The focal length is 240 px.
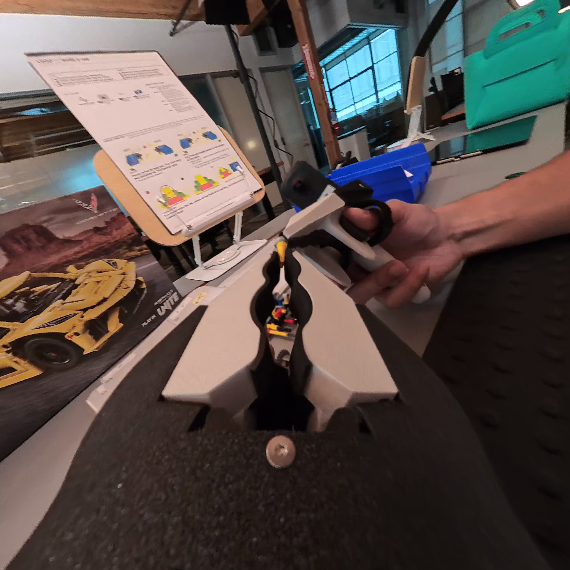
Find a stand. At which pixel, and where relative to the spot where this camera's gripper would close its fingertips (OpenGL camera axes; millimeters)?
(112,174), offset (-352, 211, -334)

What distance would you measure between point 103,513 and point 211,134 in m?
0.745

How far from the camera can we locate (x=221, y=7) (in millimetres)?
692

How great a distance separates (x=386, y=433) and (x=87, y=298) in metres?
0.475

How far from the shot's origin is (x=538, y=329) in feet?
0.582

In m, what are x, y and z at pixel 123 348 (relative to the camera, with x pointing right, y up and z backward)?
(-0.285, -0.111, -0.422)

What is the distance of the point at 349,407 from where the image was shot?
63 millimetres

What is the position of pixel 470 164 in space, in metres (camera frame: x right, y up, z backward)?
(0.489, 0.317, -0.630)

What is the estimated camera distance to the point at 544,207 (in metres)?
0.228

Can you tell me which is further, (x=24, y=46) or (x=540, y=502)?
(x=24, y=46)

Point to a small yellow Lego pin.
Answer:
[281,248]

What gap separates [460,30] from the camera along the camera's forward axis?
16.038 ft

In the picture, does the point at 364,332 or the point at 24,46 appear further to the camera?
the point at 24,46

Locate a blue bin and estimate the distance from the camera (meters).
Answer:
[386, 175], 0.471 meters

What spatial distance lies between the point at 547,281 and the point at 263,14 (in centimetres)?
588.8

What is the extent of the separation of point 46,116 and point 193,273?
4.358m

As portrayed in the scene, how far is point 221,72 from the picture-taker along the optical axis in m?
4.102

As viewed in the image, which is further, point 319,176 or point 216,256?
point 216,256

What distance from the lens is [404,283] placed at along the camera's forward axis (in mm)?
212

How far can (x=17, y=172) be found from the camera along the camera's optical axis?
9.814 feet
